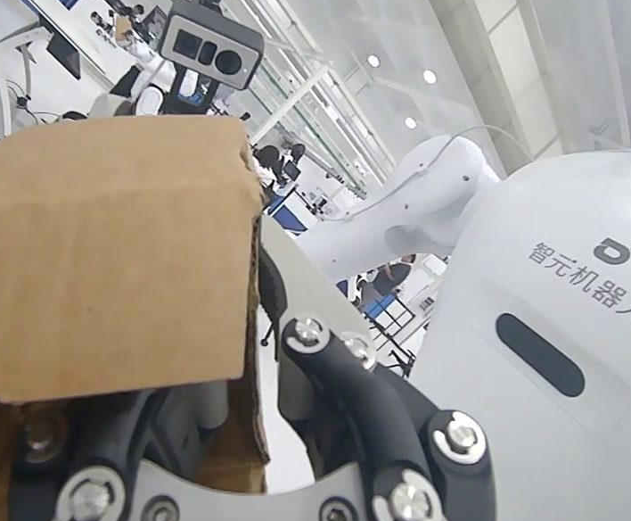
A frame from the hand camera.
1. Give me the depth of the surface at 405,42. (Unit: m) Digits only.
5.612
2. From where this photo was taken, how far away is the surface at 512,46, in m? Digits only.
4.683
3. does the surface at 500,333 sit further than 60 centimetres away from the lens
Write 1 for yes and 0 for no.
0
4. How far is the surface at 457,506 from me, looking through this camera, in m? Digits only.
0.071
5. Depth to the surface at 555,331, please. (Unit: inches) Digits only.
11.6
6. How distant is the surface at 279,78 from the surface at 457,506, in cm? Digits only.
636.2
